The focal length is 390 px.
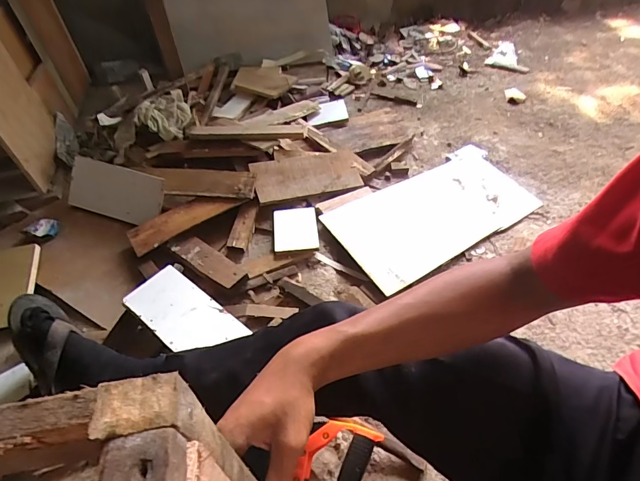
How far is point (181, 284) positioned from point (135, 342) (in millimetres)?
158

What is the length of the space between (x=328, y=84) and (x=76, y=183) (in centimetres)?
92.9

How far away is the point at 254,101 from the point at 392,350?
1170 mm

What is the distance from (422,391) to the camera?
0.432 meters

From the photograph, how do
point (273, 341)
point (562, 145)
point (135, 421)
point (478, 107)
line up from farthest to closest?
point (478, 107), point (562, 145), point (273, 341), point (135, 421)

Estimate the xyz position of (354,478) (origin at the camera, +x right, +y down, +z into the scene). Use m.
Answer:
(0.051, 0.352, 0.580)

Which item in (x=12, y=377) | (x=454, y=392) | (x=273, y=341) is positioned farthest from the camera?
(x=12, y=377)

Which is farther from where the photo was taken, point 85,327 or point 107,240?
point 107,240

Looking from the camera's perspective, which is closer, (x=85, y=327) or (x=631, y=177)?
(x=631, y=177)

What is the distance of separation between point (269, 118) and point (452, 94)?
2.330 ft

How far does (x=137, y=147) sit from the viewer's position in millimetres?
1215

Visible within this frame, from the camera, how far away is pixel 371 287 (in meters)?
0.858

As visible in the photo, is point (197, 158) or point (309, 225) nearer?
point (309, 225)

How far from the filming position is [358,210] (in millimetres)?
1007

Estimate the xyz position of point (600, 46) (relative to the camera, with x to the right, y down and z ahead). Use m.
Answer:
(1.164, -0.803, 1.623)

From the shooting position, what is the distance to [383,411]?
44.5 centimetres

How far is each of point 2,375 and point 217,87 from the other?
3.569 ft

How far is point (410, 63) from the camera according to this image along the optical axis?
1600mm

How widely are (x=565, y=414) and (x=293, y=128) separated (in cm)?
91.6

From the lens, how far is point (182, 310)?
2.517 ft

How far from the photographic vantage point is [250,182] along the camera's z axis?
0.981m

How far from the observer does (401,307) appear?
0.382m

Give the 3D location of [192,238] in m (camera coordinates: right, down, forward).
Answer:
(-0.302, -0.004, 0.924)
